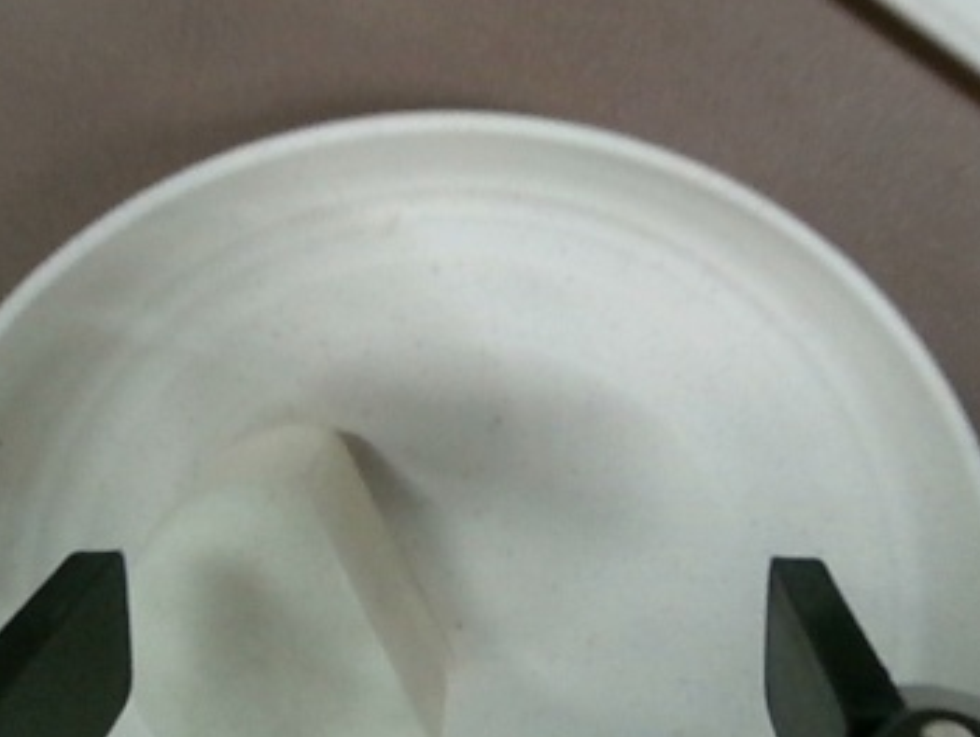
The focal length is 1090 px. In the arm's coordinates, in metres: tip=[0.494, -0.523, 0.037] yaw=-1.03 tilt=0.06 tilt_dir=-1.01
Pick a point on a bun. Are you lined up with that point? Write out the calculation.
Bun: pixel (312, 631)
Where the gripper would land: (447, 527)
Error right in the picture ≈ -0.021 m
Error up in the picture ≈ -0.002 m
Picture right, in the arm's axes = (cos(yaw), sin(yaw)) = (cos(-1.03), sin(-1.03)) = (0.515, -0.857)
Picture up, in the arm's axes = (-sin(yaw), cos(yaw)) = (0.857, 0.515)
Move = error right × picture right + error up × picture up = -0.021 × (0.515, -0.857) + (-0.002) × (0.857, 0.515) = (-0.013, 0.017) m
New position = tip + move = (0.494, -0.523) + (-0.013, 0.017) = (0.481, -0.506) m
Length of the move = √((-0.013)² + 0.017²) = 0.021 m
Lined up (within 0.02 m)? 0.021 ≥ 0.02, so no
